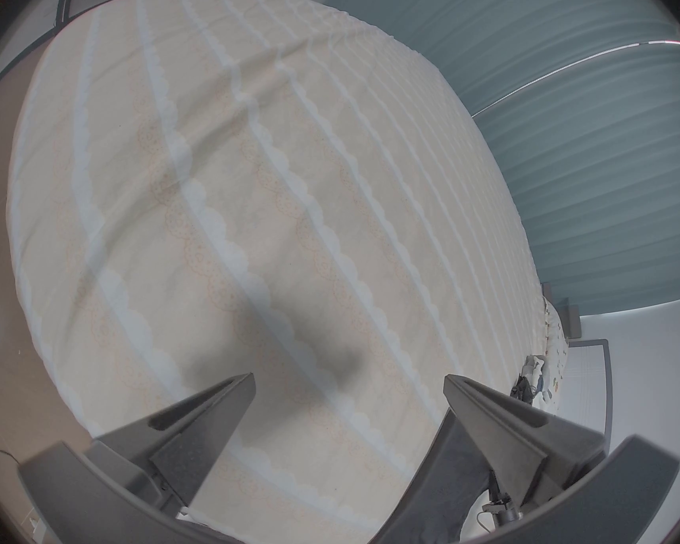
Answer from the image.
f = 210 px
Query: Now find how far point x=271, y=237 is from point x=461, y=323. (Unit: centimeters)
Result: about 28.5 cm
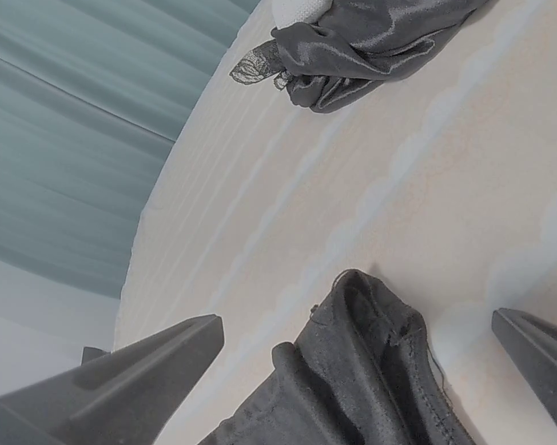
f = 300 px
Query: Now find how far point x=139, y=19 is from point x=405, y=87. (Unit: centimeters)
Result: about 150.8 cm
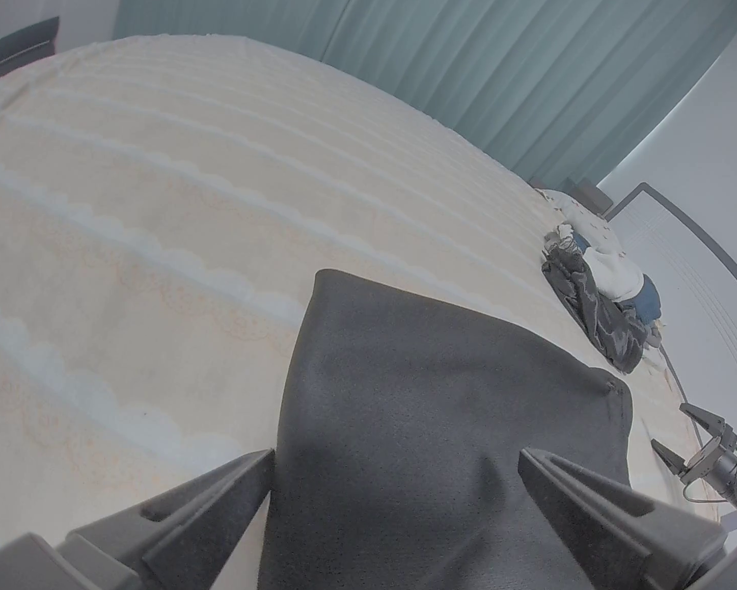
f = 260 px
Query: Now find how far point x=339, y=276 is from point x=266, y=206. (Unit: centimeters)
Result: about 8.6 cm
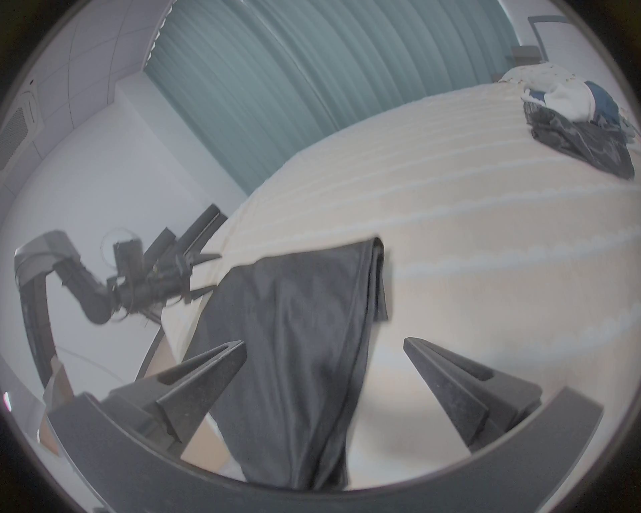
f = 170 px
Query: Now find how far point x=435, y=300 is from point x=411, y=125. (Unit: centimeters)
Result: about 56.4 cm
